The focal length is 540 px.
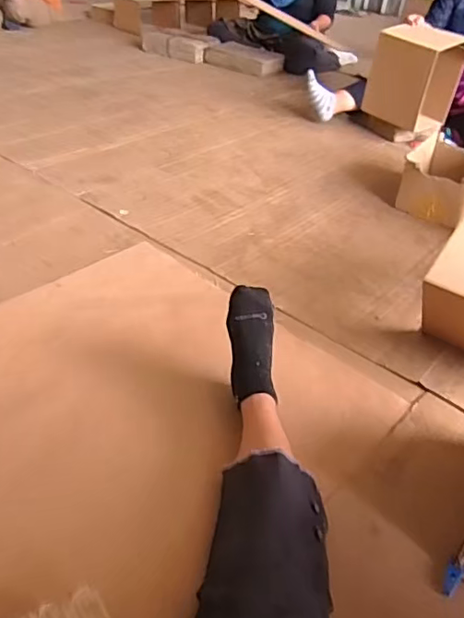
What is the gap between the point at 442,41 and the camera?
162.2 centimetres

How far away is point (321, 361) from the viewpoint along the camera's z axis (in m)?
1.00

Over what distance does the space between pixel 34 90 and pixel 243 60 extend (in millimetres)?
918

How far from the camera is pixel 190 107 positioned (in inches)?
76.49

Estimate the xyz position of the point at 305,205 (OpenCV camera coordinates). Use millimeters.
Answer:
(204, -288, 1471)

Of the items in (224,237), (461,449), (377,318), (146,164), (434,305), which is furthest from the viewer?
(146,164)

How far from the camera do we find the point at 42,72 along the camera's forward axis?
2124mm

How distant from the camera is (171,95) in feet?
6.64

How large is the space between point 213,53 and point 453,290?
74.33 inches

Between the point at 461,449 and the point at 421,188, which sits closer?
the point at 461,449

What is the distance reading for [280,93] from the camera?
2.04m

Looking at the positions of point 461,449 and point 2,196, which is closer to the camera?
point 461,449

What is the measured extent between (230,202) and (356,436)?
2.579 ft

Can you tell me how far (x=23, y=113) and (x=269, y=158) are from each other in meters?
0.84

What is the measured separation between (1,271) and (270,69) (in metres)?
1.65

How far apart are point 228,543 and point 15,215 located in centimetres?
99.0

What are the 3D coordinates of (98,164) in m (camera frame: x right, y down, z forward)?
(-0.392, -0.426, 1.591)

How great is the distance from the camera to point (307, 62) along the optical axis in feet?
7.36

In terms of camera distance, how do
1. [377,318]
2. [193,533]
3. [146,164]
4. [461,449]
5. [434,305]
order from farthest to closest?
[146,164] > [377,318] > [434,305] > [461,449] > [193,533]

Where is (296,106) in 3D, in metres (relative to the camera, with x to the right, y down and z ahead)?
(0.242, -0.761, 1.971)

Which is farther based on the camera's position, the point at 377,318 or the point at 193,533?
the point at 377,318

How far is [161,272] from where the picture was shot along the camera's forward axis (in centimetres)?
114.9

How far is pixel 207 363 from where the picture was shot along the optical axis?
967mm
